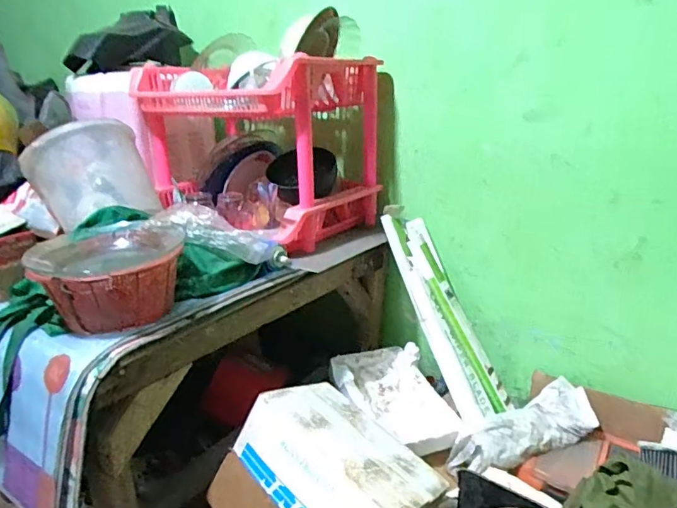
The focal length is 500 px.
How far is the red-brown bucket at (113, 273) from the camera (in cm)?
73.0
